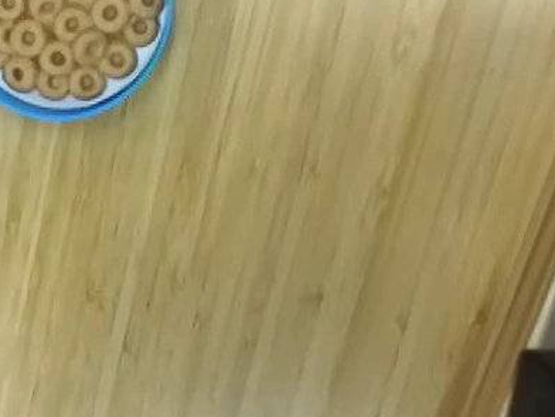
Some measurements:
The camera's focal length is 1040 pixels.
[request] Between the point at (x=139, y=16) and the point at (x=26, y=404), how much farther out is the latter?
[reply] Roughly 2.9 inches.
[request] depth of the point at (x=112, y=54)
[reply] I'd estimate 17.3 inches.
[request] Estimate the distance between the camera and the point at (x=231, y=404).
[reply] Close to 19.7 inches.
[request] does the camera sit more than 8 inches from the point at (x=181, y=182)
[reply] Yes
[request] Quick one: depth of the point at (x=115, y=111)?
[reply] 18.8 inches.
[request] Depth estimate for the point at (x=374, y=30), please.
[reply] Estimated at 18.4 inches.
